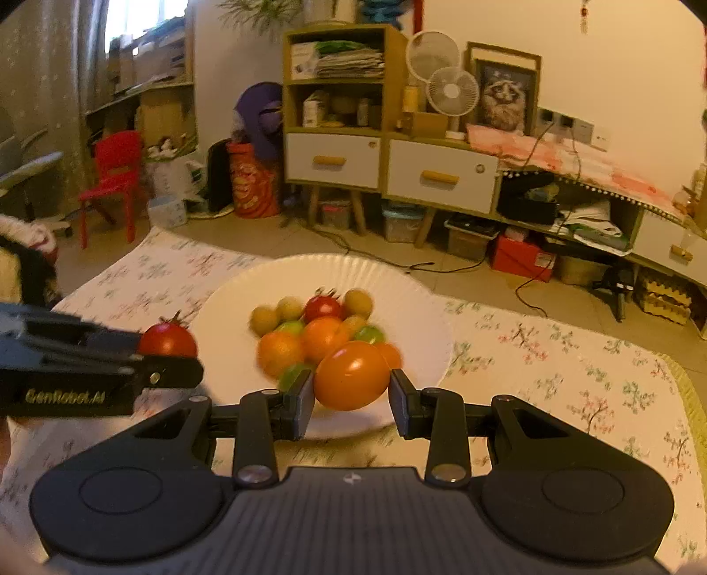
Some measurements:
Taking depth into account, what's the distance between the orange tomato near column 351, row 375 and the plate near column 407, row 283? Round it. 8 inches
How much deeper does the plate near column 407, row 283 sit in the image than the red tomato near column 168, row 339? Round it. 6 inches
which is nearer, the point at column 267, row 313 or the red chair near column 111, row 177 the point at column 267, row 313
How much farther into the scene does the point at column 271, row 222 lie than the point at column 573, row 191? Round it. 19 inches
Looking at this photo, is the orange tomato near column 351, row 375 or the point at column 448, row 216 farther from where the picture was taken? the point at column 448, row 216
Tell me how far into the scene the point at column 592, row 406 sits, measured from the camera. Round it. 9 inches
